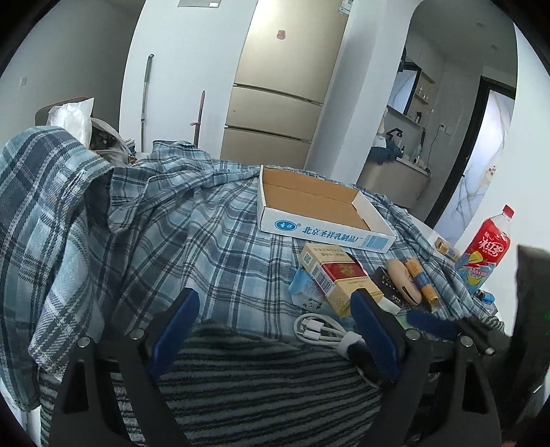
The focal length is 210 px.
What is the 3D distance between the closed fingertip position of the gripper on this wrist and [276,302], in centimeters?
9.3

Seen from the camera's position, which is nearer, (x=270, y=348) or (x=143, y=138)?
(x=270, y=348)

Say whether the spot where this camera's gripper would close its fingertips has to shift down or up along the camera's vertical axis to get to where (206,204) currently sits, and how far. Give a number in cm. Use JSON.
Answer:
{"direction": "up", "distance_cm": 7.7}

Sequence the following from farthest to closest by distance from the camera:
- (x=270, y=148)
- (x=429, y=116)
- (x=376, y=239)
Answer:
(x=429, y=116)
(x=270, y=148)
(x=376, y=239)

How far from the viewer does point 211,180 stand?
1.233ft

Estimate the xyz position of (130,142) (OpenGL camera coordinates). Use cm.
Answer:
(-37.0, 22.9, -41.0)

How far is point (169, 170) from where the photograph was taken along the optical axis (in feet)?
1.148

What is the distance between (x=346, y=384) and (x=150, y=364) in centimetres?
14.5

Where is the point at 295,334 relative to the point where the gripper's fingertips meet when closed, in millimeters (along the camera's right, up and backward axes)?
(20, -64, -55)

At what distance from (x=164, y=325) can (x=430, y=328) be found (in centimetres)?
21.6

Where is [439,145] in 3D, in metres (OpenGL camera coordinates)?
(1.696, 0.887, -1.554)

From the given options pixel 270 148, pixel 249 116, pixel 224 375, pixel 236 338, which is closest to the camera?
pixel 224 375

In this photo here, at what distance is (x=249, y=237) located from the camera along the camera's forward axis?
0.295 metres

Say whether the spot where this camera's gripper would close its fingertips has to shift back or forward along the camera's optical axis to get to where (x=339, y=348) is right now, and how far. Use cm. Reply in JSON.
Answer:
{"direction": "forward", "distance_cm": 2.6}

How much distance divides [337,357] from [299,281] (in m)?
0.089

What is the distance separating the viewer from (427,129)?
5.430 feet

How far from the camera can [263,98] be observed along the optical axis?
38.86 inches

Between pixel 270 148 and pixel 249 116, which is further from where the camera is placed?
pixel 270 148

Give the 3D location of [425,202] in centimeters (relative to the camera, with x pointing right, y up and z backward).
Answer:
(157.3, 30.9, -179.4)

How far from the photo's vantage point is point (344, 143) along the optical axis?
4.293 ft

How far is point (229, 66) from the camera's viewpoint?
1.185m

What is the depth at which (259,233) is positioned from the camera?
30.7 centimetres

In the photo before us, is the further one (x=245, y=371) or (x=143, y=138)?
(x=143, y=138)

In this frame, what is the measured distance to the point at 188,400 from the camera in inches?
3.25

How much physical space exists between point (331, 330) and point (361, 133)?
1.452m

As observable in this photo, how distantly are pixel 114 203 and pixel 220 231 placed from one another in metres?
0.157

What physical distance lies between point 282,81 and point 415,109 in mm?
1606
